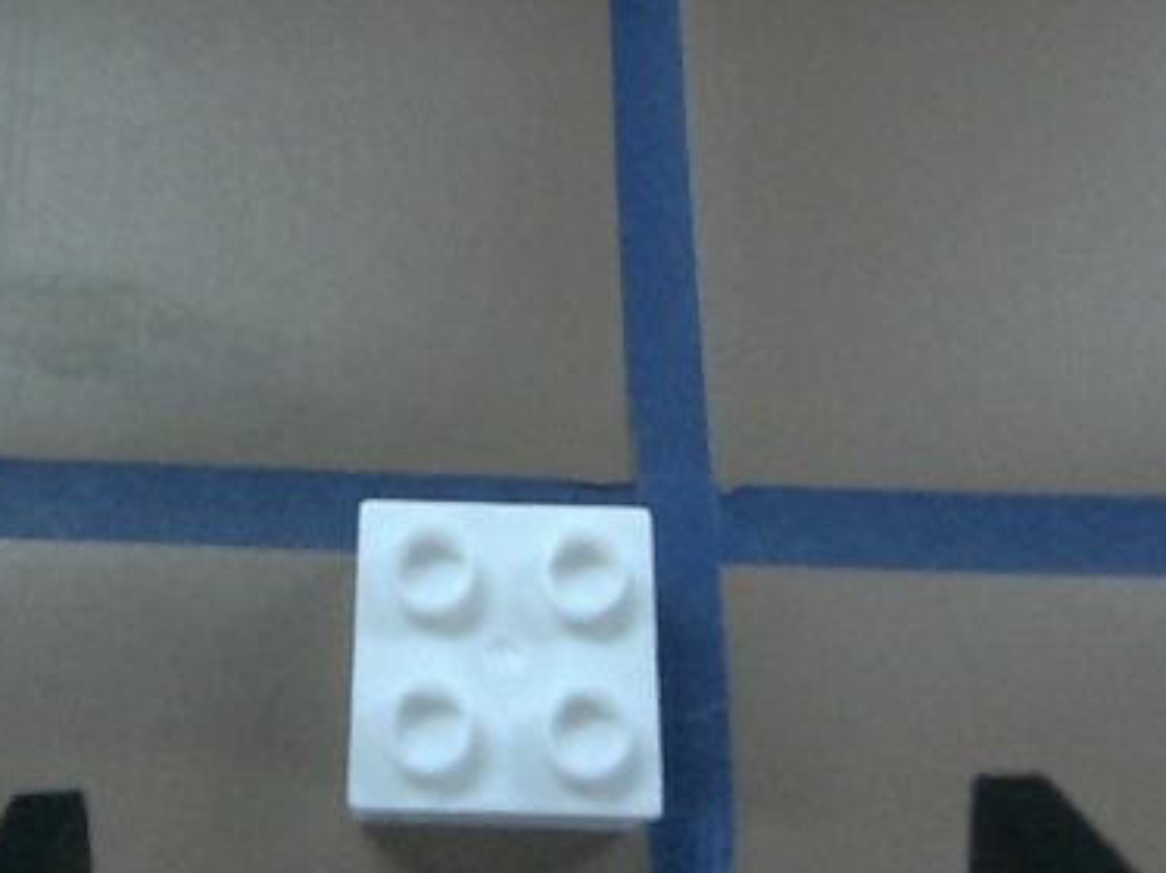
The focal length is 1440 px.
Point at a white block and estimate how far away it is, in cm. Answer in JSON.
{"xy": [503, 618], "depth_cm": 15.1}
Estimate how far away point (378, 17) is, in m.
0.21
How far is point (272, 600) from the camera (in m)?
0.17
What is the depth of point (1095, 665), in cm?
17.2
